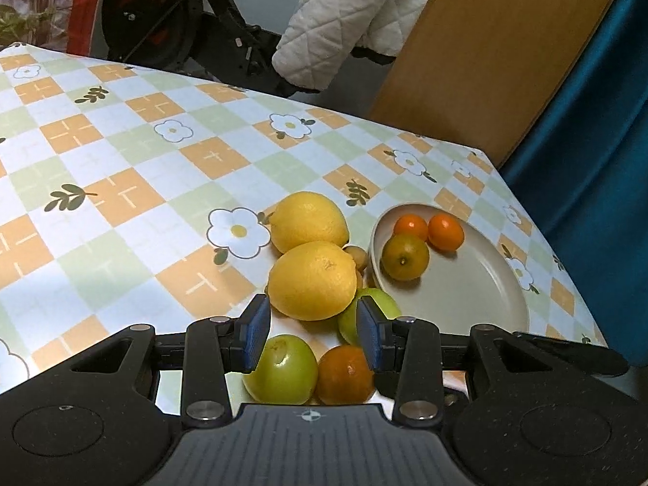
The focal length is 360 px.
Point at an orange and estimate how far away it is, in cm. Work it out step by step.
Position in the image: (445, 232)
Edges: (446, 213), (446, 251)
Size in pixels = 251 - 213 = 38 px
Physical size ≈ 4.0 cm
Depth = focal length * physical size / size in pixels = 360 * 4.0 / 38 = 37.9 cm
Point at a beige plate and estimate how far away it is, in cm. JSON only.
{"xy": [469, 287], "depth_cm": 35.5}
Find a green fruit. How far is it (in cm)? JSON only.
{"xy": [284, 377], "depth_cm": 18.9}
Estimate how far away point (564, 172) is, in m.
0.602
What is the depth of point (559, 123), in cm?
58.7
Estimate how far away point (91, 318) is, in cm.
20.0
